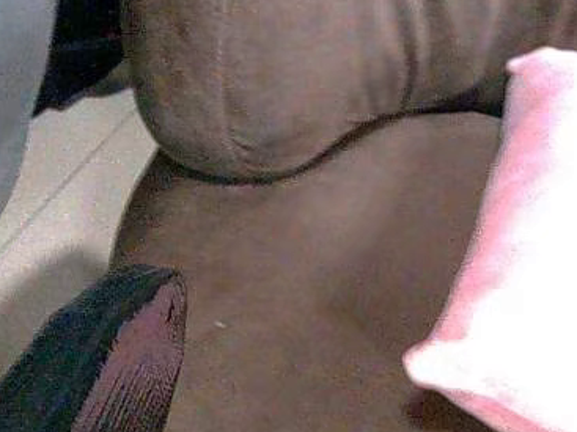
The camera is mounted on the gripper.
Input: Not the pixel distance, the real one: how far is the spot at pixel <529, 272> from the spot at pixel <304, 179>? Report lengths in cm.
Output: 25.8 cm.
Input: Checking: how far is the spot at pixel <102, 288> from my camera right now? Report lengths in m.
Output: 0.087 m.
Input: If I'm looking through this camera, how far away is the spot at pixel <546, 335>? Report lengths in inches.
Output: 12.6 in.
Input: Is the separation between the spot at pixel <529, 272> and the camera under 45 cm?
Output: Yes.
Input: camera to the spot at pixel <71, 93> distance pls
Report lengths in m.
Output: 1.095 m.
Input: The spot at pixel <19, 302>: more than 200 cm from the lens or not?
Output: No.
